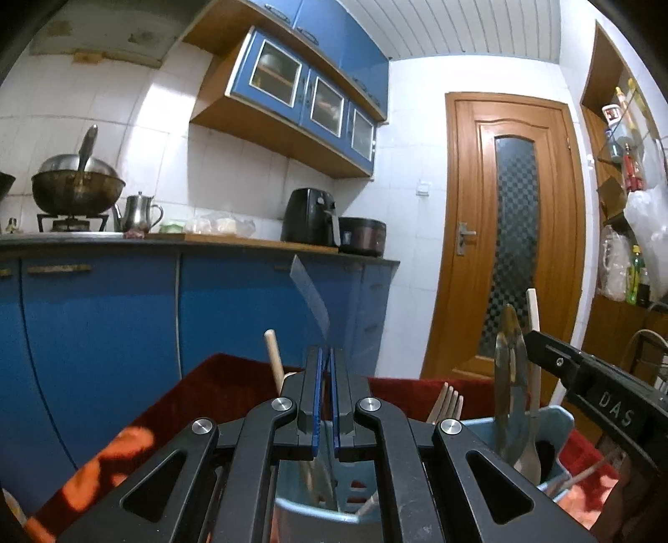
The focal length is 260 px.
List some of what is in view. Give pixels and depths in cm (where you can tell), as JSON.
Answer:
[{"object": "blue utensil holder", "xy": [317, 516]}, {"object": "wooden door", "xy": [514, 234], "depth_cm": 111.0}, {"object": "spoon", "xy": [510, 376], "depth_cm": 11.4}, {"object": "steel fork", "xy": [445, 405]}]

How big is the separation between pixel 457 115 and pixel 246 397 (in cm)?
174.9

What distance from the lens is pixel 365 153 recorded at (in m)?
1.425

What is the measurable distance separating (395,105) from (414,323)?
1.458 m

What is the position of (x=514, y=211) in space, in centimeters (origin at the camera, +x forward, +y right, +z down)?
(109.4, 101.9, -40.8)

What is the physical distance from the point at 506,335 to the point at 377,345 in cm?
145.7

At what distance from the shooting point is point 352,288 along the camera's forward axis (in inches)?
45.15

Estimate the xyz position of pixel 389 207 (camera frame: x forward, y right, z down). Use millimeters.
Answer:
(1514, 380, -482)

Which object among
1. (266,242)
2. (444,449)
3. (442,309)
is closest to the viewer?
(444,449)

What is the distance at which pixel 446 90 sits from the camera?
3.947 feet

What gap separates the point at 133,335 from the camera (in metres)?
0.428

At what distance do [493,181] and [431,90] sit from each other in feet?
2.511

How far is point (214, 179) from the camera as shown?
39.86 inches

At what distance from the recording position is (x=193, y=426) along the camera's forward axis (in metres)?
0.063

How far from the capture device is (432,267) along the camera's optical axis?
4.559 feet

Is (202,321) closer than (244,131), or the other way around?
(202,321)

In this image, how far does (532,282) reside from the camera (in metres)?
1.065

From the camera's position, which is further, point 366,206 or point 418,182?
point 366,206
